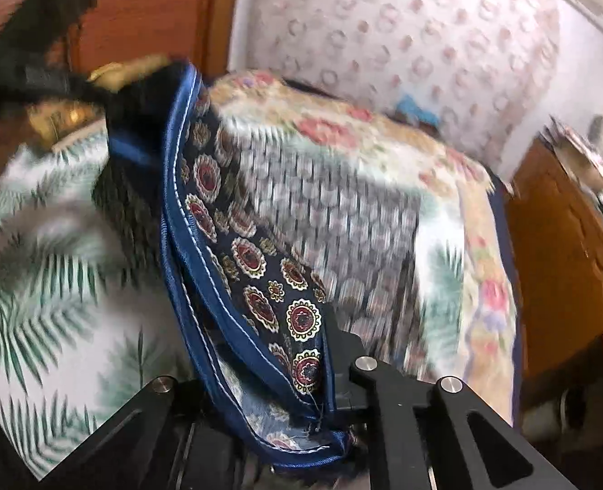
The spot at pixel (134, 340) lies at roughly 6 inches from the camera.
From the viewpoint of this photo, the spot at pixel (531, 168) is 55 inches away.
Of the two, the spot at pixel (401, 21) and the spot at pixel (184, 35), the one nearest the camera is the spot at pixel (184, 35).
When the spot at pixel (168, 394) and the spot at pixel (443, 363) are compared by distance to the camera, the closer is the spot at pixel (168, 394).
